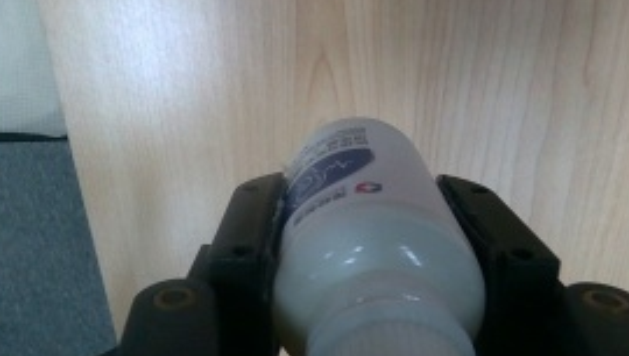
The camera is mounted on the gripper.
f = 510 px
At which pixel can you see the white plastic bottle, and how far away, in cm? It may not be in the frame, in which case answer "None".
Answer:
column 364, row 254, 7.2 cm
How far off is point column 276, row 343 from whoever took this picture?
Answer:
I'd estimate 8.1 cm.
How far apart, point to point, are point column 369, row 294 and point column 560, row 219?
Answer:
Around 24.5 cm.
